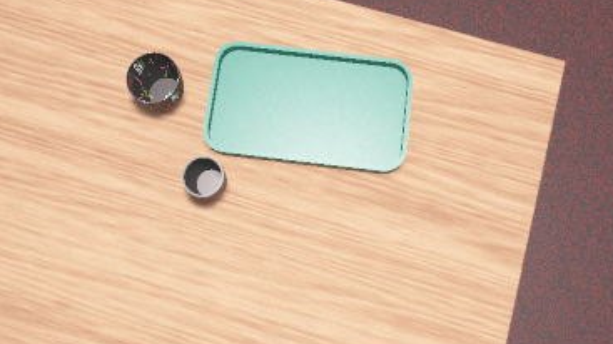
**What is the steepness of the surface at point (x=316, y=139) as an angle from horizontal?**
approx. 0°

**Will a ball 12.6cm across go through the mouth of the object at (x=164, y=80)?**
nope

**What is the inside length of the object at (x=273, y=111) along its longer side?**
approx. 30.2cm

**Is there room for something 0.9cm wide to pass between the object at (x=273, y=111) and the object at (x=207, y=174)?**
yep

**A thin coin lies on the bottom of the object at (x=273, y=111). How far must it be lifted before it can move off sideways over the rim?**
approx. 2.2cm

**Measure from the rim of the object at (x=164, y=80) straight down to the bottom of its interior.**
approx. 8.6cm

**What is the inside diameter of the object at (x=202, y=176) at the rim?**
approx. 5.5cm

